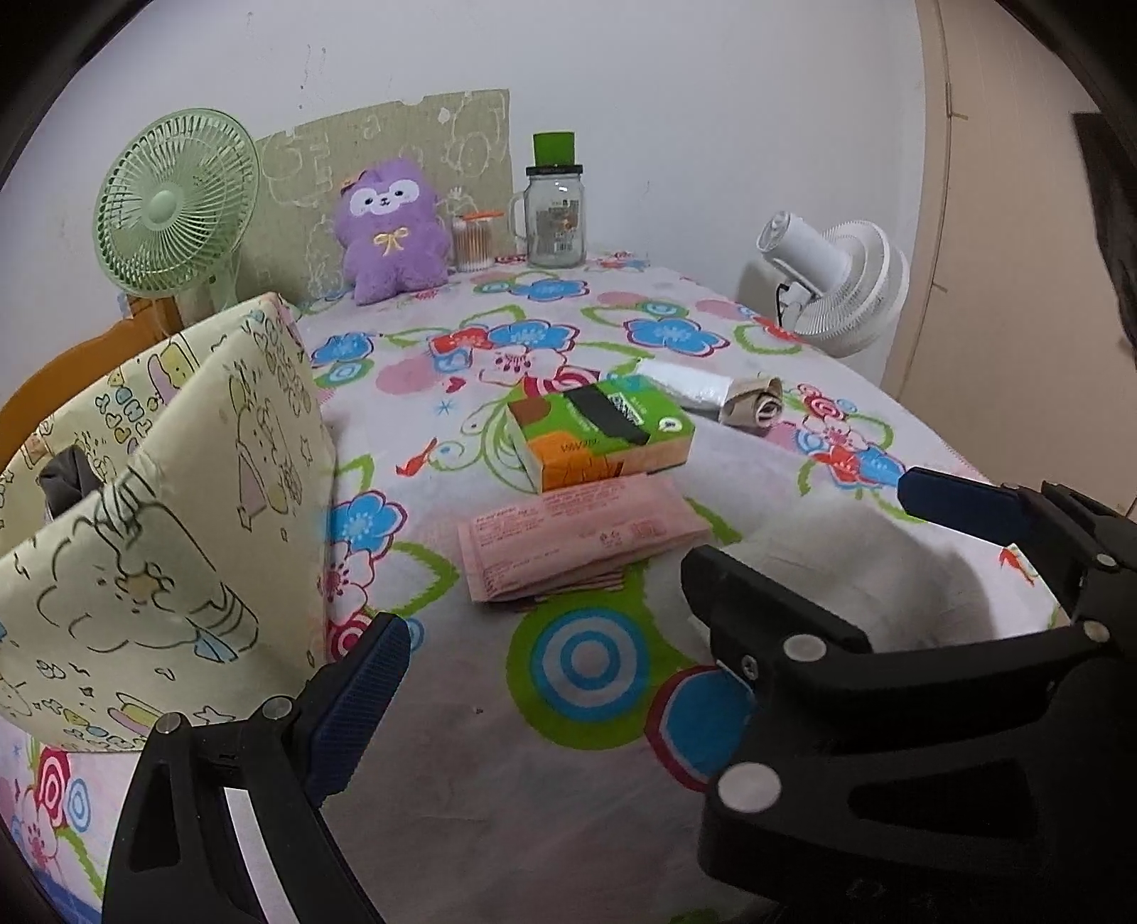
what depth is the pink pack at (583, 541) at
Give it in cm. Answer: It's 15 cm away.
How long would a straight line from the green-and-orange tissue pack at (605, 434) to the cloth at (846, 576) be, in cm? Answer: Roughly 11 cm.
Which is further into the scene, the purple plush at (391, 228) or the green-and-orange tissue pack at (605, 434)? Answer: I think the purple plush.
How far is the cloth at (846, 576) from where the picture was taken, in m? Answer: 0.12 m or so.
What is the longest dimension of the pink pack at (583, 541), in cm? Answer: It measures roughly 9 cm.
